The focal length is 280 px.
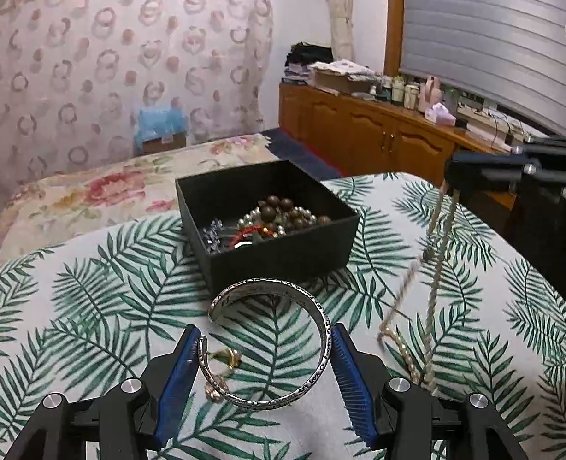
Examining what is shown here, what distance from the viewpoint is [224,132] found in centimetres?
208.1

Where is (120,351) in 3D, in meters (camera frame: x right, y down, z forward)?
(-0.119, 0.087, 0.168)

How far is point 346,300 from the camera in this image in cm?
22.7

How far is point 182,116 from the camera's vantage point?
1.83 m

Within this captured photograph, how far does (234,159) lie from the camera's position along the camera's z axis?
1220 mm

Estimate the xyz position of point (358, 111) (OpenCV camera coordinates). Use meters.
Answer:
(0.455, -0.712, 1.553)

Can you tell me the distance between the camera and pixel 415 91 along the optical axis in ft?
4.76

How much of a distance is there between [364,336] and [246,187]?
192mm

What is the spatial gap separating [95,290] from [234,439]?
7.06 inches

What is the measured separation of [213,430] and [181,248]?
17.7 centimetres

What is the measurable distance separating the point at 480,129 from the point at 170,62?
201.0cm

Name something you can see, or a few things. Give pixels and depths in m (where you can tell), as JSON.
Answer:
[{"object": "silver cuff bangle", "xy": [280, 346]}, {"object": "floral bed", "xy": [119, 189], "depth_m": 0.975}, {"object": "pearl necklace", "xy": [434, 268]}, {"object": "wooden cabinet", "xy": [372, 129], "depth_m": 1.500}, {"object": "leaf-print cloth", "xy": [91, 295], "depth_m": 0.207}]

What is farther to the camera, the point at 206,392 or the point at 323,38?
the point at 323,38

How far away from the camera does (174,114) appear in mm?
1803

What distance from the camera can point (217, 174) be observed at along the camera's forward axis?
28.2 centimetres

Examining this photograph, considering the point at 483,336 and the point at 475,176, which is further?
the point at 483,336

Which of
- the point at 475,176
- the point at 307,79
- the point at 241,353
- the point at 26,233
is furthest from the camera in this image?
the point at 307,79

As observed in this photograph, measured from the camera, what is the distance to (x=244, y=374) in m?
0.17
